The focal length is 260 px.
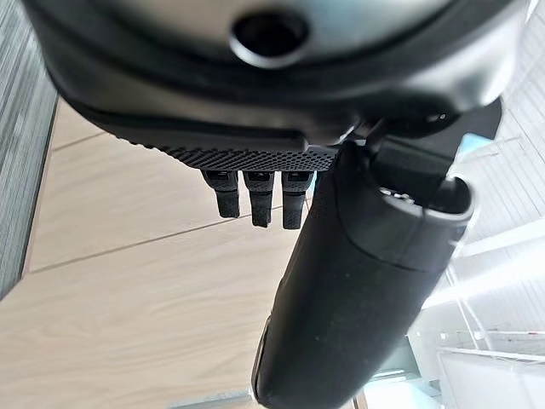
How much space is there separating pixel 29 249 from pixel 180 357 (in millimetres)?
539

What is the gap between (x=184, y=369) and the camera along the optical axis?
0.522 metres

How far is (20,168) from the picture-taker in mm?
773

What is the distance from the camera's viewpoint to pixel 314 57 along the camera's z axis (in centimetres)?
4.6

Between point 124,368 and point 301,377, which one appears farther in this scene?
point 124,368

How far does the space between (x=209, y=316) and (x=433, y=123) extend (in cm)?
57.6

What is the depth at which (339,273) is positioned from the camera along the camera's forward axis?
6.3 cm

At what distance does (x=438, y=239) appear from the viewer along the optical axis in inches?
2.20

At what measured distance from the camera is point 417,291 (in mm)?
62

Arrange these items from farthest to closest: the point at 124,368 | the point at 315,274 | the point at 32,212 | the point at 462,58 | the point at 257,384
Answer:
the point at 32,212, the point at 124,368, the point at 257,384, the point at 315,274, the point at 462,58

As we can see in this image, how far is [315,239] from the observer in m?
0.067

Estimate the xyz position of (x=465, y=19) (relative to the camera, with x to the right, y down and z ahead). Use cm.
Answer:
(2.7, -2.9, 3.9)

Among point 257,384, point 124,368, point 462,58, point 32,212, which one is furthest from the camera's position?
point 32,212

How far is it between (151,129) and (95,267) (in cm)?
73.4

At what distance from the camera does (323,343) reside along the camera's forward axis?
0.236 ft

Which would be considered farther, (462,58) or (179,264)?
(179,264)

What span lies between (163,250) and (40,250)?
361 mm

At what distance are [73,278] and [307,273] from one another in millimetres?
785

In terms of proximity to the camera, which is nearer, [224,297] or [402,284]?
[402,284]

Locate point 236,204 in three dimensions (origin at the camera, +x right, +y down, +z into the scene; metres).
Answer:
(-0.031, -0.006, 0.168)

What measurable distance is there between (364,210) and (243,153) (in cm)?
4.1

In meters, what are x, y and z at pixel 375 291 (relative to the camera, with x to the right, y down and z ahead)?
(0.022, 0.019, 0.063)

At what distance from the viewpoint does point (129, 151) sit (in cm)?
74.7
